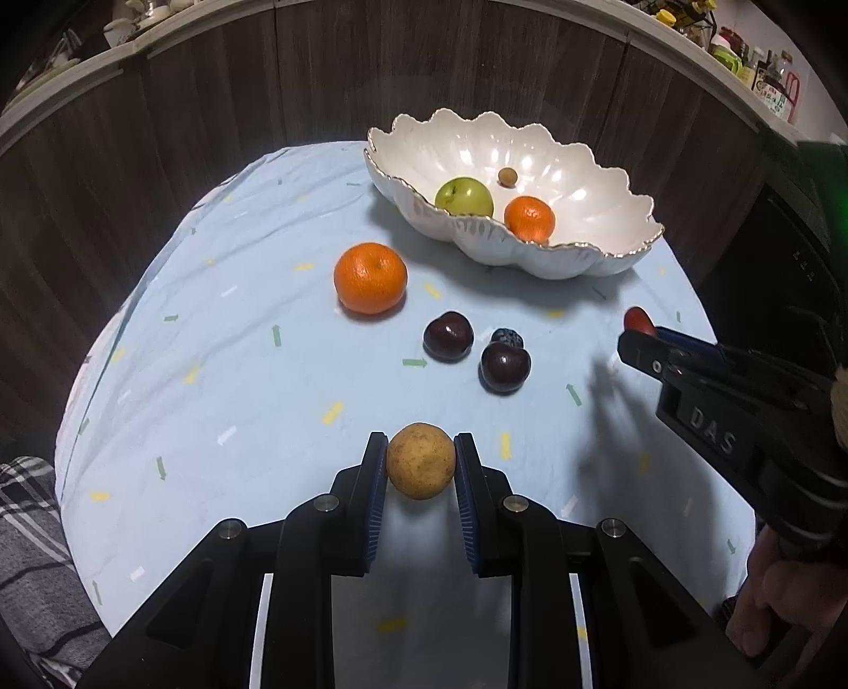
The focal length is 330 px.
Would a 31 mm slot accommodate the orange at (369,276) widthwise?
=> nope
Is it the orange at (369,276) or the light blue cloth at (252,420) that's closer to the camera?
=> the light blue cloth
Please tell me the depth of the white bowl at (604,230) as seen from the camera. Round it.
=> approximately 28 cm
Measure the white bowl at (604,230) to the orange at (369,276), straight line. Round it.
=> approximately 25 cm
